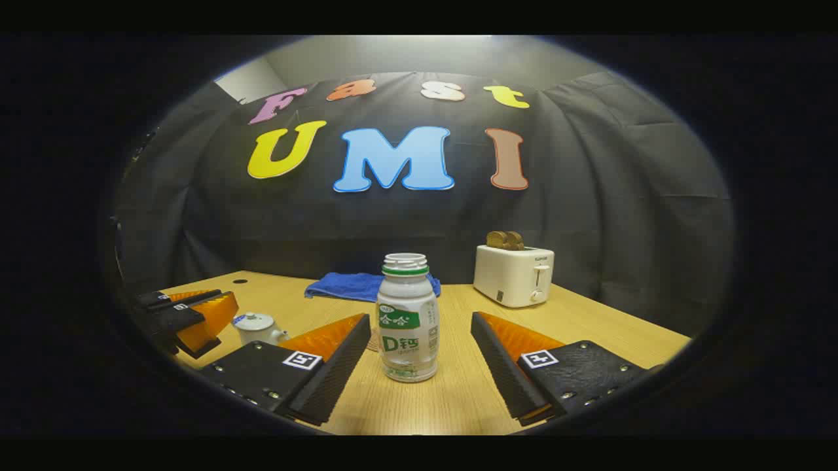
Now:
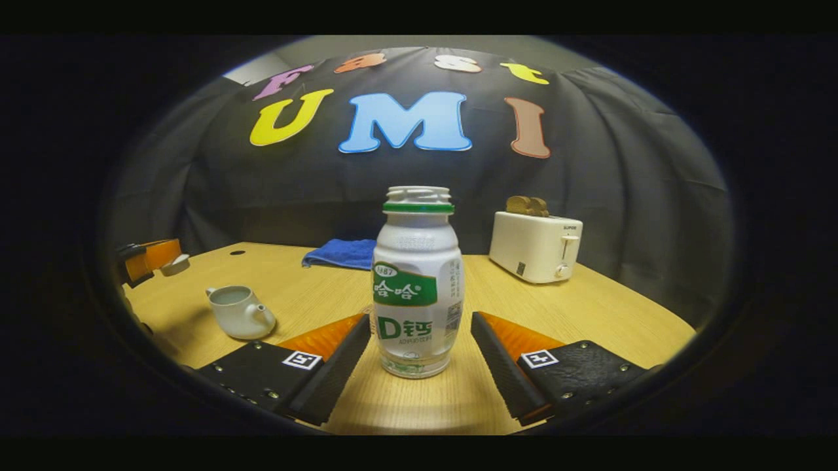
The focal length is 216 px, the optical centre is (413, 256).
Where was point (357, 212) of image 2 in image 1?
[350, 246]
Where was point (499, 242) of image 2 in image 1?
[481, 272]
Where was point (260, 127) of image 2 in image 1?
[258, 157]
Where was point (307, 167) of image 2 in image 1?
[304, 203]
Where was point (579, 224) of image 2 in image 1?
[550, 254]
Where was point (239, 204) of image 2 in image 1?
[238, 234]
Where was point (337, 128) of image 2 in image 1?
[331, 164]
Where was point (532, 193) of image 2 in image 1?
[510, 226]
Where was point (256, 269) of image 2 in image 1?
[261, 298]
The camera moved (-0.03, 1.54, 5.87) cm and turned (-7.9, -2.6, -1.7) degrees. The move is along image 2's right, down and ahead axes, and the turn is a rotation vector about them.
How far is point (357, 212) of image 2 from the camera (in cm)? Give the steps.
Same point in image 1: (350, 246)
Lens distortion: small
With the camera's turn undone = (350, 246) rotated by (7.9, 2.6, 1.7) degrees = (360, 214)
Parallax in x = 360 − 357 = 3 px, too small to triangulate
Depth ≈ 59.2 cm
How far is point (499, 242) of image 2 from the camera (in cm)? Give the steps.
Same point in image 1: (481, 272)
Lens distortion: small
With the camera's turn undone = (481, 272) rotated by (7.9, 2.6, 1.7) degrees = (492, 244)
Parallax in x = 492 − 499 = -7 px, too small to triangulate
Depth ≈ 46.2 cm
